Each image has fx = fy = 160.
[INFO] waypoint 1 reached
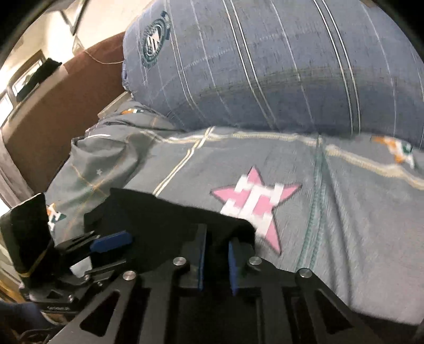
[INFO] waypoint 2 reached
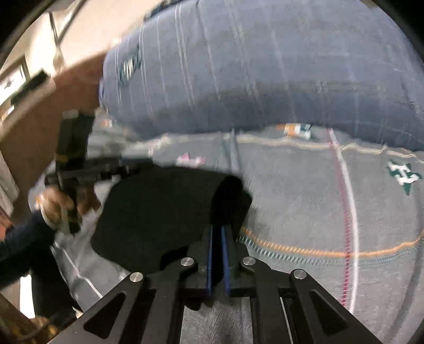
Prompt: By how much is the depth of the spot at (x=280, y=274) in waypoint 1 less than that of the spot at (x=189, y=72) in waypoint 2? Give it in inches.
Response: 10.8

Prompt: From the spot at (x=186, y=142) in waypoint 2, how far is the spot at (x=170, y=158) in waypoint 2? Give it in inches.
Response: 3.0

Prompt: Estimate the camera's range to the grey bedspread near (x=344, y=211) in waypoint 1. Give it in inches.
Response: 4.3

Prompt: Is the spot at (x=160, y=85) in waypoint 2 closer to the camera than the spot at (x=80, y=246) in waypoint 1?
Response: No

